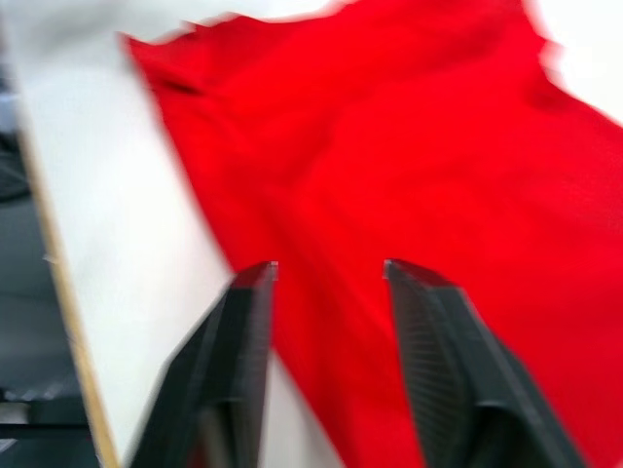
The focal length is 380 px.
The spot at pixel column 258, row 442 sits 0.069 m from the camera.
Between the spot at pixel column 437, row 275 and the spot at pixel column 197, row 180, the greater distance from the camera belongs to the spot at pixel column 197, row 180.
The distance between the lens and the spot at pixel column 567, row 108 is 0.254 m.
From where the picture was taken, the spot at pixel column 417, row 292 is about 0.076 m away.
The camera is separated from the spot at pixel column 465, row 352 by 0.061 m.
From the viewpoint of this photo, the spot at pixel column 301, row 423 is 0.134 m away.
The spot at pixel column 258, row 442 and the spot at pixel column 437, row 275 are 0.049 m apart.
